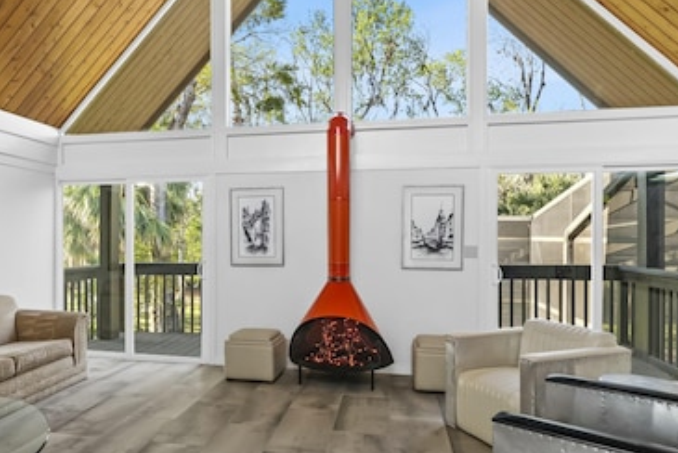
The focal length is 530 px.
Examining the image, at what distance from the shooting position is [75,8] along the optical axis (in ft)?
15.0

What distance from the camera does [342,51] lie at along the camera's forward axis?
17.3 feet

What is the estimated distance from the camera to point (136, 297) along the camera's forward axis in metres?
5.50

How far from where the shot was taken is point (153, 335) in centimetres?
551

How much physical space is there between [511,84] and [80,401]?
15.3ft

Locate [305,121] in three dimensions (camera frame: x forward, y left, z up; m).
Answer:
(5.35, 0.36, 1.05)

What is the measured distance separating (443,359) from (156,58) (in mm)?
4202

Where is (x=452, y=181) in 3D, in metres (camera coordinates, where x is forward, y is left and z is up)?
(5.11, -1.03, 0.42)

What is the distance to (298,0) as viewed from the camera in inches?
216

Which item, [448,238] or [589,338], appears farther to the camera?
[448,238]

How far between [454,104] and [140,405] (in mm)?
3858

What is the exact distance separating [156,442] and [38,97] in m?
3.71

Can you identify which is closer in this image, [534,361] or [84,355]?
[534,361]

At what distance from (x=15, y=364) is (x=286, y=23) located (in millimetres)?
4030

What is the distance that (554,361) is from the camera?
3.11 meters

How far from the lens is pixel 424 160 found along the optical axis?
5.13 metres

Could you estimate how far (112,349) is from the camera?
5548 millimetres

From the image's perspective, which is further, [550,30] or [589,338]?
[550,30]

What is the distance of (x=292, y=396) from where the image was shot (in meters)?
4.33

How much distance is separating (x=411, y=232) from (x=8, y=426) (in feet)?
11.8

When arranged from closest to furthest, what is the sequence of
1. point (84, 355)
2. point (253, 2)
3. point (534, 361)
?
point (534, 361)
point (84, 355)
point (253, 2)

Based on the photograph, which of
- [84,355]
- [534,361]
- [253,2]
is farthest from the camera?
[253,2]

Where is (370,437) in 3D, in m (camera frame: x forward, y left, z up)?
(3.49, -0.19, -1.38)
